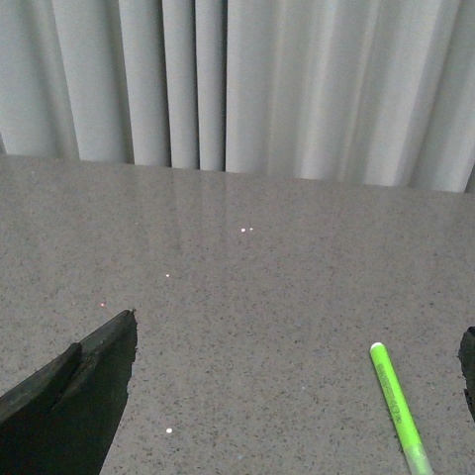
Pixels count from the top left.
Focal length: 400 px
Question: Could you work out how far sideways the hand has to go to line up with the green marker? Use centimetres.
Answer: 10.2 centimeters right

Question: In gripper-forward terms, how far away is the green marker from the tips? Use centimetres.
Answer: 13.0 centimeters

